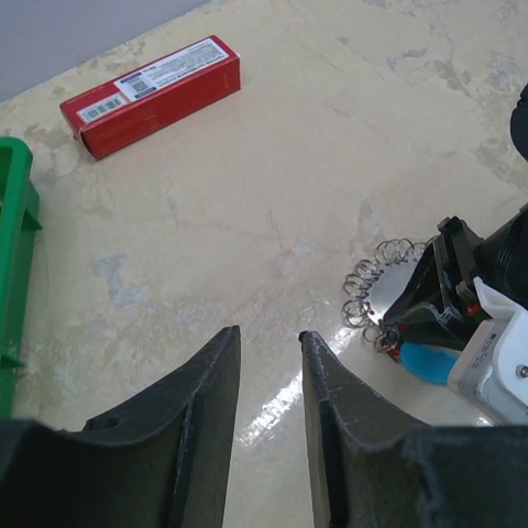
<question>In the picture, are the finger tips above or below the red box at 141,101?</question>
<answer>In the picture, the finger tips are below the red box at 141,101.</answer>
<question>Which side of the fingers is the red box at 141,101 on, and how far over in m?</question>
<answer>The TCP must translate sideways to align with the red box at 141,101, by 0.140 meters to the left.</answer>
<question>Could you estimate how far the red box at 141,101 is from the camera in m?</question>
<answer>In camera coordinates, the red box at 141,101 has a depth of 0.421 meters.</answer>
